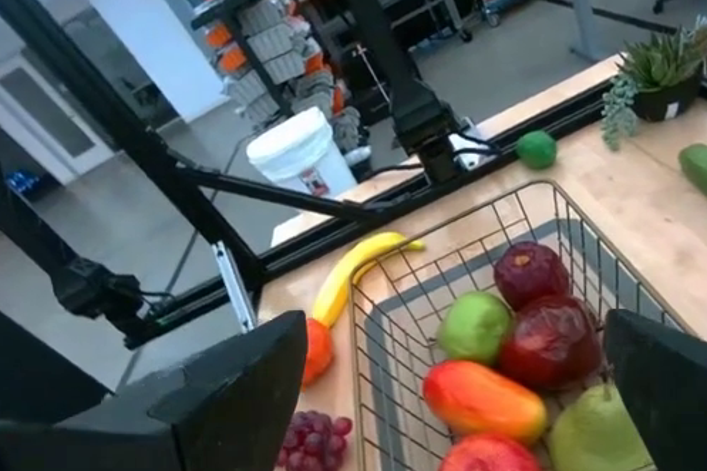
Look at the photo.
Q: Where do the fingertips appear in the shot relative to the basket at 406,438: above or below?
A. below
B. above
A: B
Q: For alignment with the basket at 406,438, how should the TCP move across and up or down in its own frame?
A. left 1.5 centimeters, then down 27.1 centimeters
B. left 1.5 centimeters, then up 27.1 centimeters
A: A
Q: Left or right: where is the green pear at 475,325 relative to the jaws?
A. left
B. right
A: B
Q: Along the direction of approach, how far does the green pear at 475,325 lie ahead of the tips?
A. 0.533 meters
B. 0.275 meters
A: B
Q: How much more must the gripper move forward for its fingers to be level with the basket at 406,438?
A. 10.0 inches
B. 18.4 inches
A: A
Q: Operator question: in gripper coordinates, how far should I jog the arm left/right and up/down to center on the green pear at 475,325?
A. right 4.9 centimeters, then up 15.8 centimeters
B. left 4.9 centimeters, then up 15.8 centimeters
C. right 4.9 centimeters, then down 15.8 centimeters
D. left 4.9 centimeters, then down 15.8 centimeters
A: C
